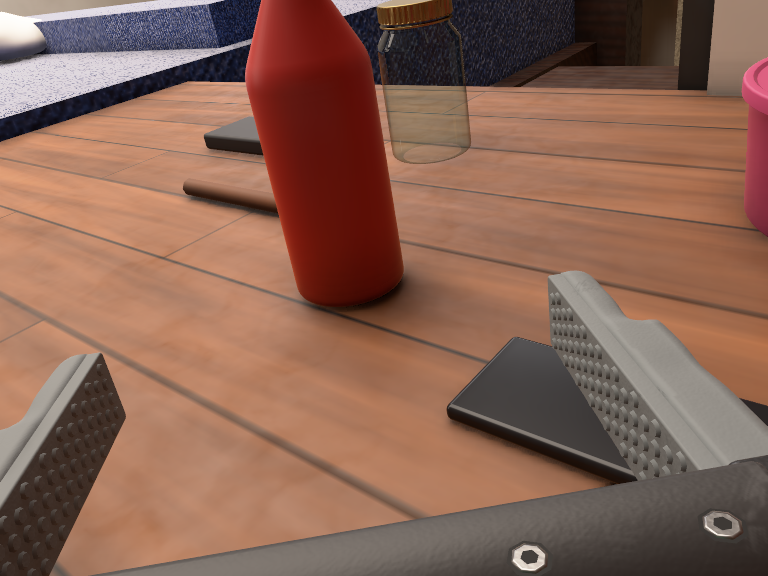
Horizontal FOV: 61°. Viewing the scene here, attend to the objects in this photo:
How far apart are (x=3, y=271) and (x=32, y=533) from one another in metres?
0.453

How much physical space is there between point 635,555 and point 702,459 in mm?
36

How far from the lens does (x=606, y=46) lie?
86.70 inches

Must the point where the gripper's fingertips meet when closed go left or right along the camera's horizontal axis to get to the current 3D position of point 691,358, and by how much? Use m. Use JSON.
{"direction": "right", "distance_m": 0.070}

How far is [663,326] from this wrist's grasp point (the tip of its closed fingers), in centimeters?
7.7

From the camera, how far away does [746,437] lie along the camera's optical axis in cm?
9.7

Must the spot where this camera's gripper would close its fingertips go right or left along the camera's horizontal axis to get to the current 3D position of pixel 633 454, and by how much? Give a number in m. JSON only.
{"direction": "right", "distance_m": 0.059}

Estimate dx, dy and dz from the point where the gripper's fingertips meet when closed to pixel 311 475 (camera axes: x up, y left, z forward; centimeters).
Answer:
(-6.0, 1.6, 9.5)

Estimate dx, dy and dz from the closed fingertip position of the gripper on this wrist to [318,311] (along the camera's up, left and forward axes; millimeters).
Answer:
(1, 25, 208)

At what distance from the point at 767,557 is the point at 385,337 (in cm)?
27.6

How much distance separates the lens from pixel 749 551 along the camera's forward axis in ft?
0.213

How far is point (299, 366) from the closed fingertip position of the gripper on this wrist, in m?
0.168

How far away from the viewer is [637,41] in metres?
2.230

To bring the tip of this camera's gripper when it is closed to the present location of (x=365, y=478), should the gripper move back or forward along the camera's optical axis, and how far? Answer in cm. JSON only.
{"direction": "forward", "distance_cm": 8.9}

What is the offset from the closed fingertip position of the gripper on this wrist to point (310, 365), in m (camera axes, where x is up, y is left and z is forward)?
(-0.024, 0.024, 0.162)

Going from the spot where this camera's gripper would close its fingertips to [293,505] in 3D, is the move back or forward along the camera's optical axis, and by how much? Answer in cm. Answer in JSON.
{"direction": "forward", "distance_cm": 8.3}

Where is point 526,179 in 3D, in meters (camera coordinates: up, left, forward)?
(0.084, -0.110, 0.498)

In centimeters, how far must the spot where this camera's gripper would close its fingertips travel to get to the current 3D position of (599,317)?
6.5

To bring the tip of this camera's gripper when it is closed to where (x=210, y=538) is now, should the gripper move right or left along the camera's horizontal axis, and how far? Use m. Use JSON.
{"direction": "left", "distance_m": 0.051}

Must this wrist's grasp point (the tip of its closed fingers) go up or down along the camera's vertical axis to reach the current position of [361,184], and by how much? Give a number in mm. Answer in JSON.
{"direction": "up", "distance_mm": 69}
